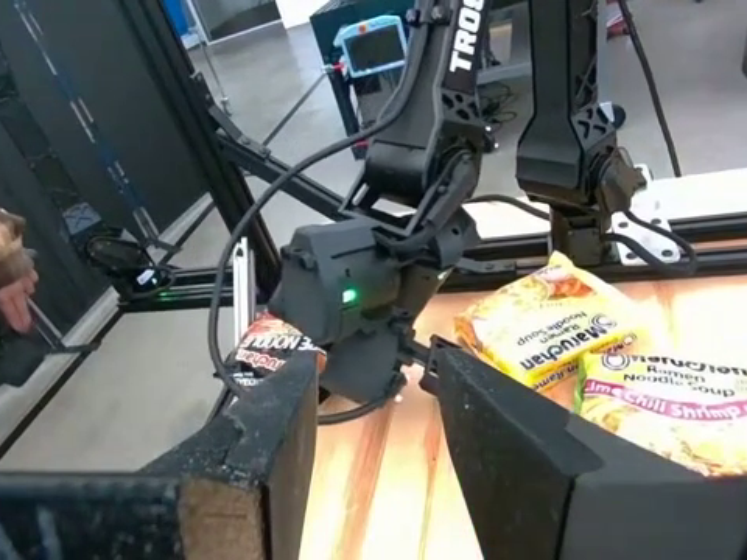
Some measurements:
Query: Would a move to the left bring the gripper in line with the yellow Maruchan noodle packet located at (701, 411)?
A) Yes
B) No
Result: B
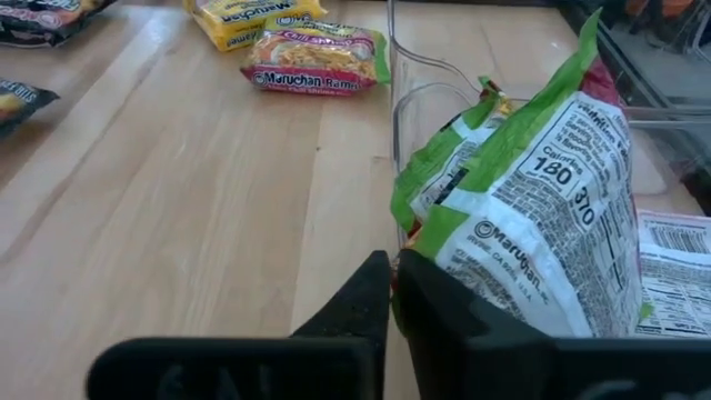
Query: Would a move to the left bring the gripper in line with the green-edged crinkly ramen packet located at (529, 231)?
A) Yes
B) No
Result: B
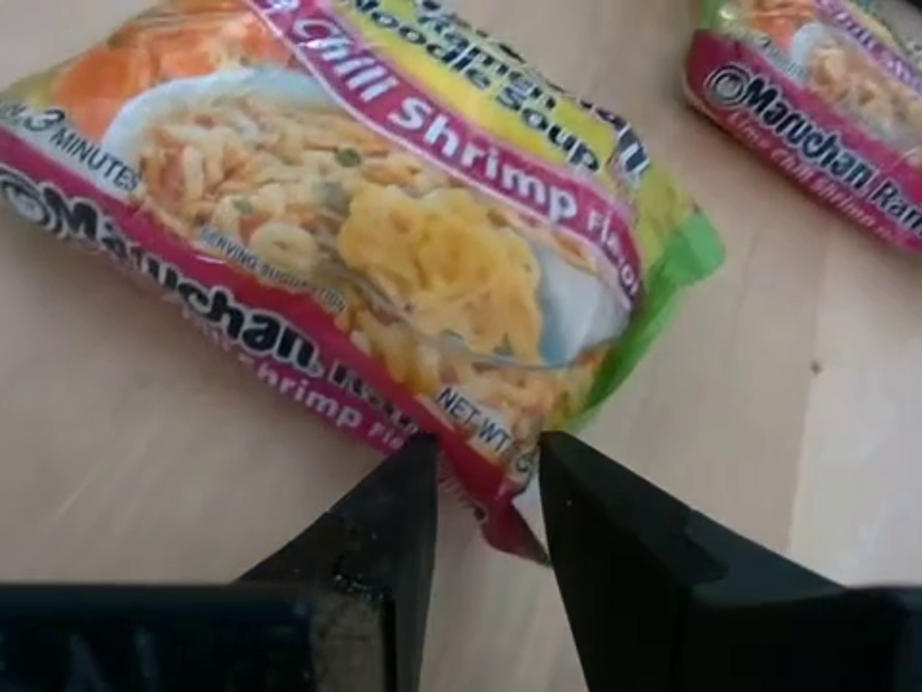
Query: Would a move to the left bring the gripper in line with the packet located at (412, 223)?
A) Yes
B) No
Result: A
